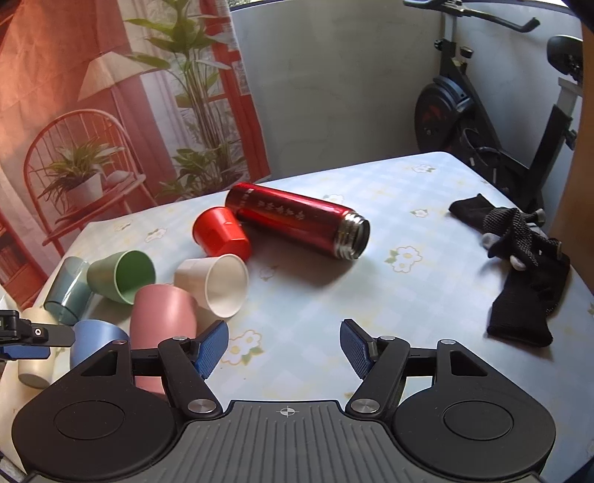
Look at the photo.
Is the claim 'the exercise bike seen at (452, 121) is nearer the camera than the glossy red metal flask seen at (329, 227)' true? no
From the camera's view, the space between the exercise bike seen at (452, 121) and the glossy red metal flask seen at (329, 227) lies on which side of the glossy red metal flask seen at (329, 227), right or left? right
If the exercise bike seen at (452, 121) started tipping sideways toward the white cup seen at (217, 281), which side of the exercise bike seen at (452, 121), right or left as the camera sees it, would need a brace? left
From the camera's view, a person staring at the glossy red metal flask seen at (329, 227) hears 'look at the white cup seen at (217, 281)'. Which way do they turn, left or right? left
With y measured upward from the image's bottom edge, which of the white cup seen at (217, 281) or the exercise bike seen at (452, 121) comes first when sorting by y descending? the exercise bike
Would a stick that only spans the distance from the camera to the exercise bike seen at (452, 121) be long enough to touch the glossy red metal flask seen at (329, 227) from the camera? yes
